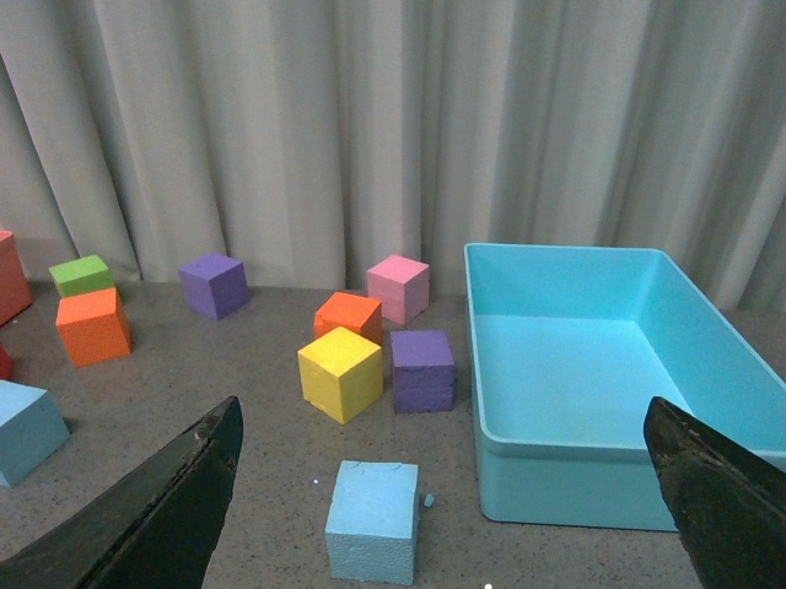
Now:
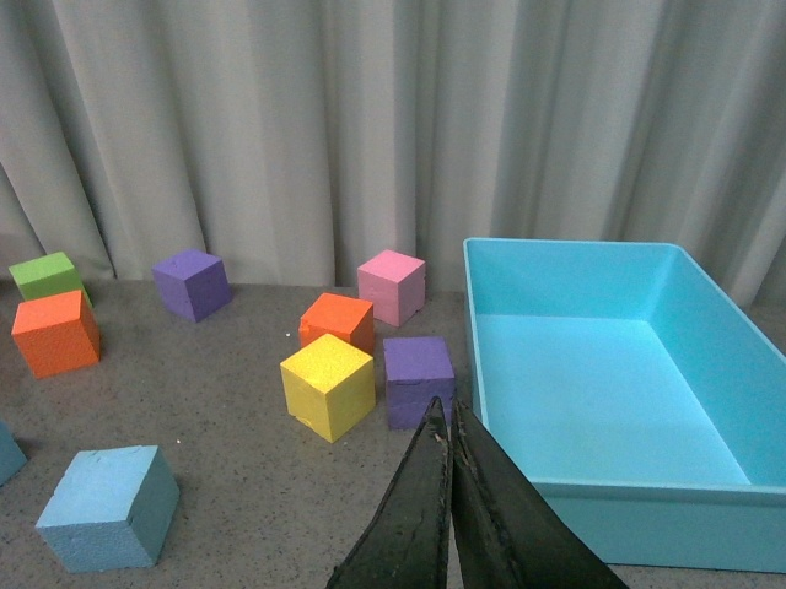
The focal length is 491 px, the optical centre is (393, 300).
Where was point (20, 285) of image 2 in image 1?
[58, 284]
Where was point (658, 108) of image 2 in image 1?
[644, 126]
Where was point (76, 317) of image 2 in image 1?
[112, 311]
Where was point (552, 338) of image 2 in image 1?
[546, 336]
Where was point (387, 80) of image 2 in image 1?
[395, 100]
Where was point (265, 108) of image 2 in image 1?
[285, 125]
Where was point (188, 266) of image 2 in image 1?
[211, 268]
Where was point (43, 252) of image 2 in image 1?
[78, 255]
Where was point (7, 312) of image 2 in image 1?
[44, 309]
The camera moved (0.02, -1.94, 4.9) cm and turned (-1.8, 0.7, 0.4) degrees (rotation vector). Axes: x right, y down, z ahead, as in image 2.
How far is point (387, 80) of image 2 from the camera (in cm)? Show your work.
Match in image 1: (395, 100)
Lens distortion: small
Corrected for the turn = (395, 100) rotated by (1.8, -0.7, -0.4) degrees = (388, 82)
Shift in y = 82 - 80 = 2 px, too small to triangulate
Depth ~ 52.4 cm
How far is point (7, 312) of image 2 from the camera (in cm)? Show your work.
Match in image 1: (44, 309)
Lens distortion: small
Corrected for the turn = (44, 309) rotated by (1.8, -0.7, -0.4) degrees = (35, 296)
Shift in x = 35 - 7 = 28 px
Pixels from centre = 35 - 393 = -358 px
Depth = (focal length * move right - pixels from centre * move ahead) / shift = (491 * 0.02 - (-358) * 4.9) / 28 = (9.82 - (-1754.2)) / 28 = 1764.02 / 28 = 63.0 cm
